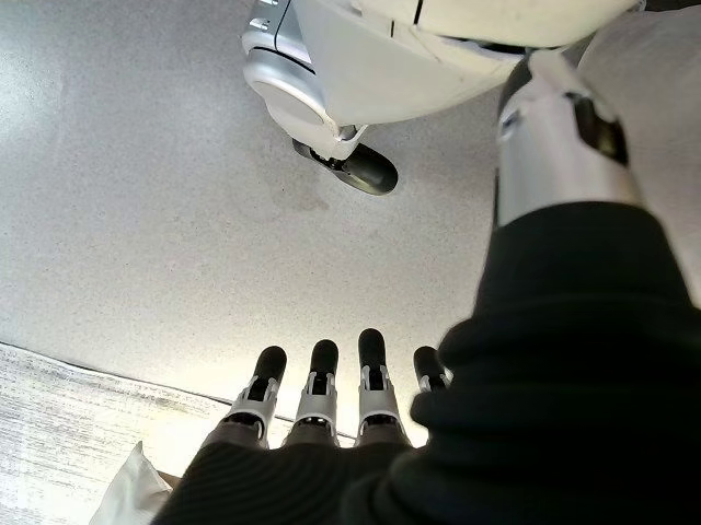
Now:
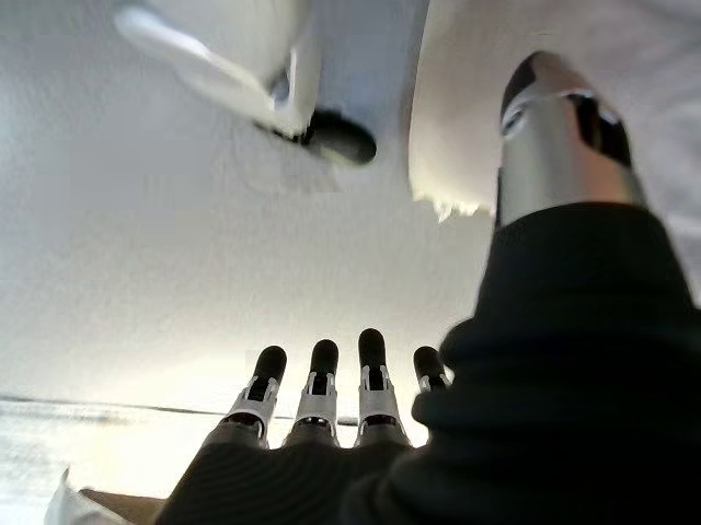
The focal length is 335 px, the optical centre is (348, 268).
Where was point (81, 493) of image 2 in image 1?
[154, 470]
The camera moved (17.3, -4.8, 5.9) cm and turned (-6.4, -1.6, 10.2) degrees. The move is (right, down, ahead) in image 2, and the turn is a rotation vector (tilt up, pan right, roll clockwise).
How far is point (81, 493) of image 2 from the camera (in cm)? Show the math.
Match in image 1: (154, 470)
Lens distortion: small
Without the rotation = (154, 470) rotated by (6.4, 1.6, -10.2) degrees = (210, 447)
Disparity in x = 210 − 81 = 129 px
Pixels from centre = 210 − 348 = -138 px
Depth = (focal length × move right − pixels from centre × move ahead) ÷ disparity = (335 × 17.3 − (-138) × 5.9) ÷ 129 = (5795.5 − (-814.2)) ÷ 129 = 6609.7 ÷ 129 = 51.2 cm
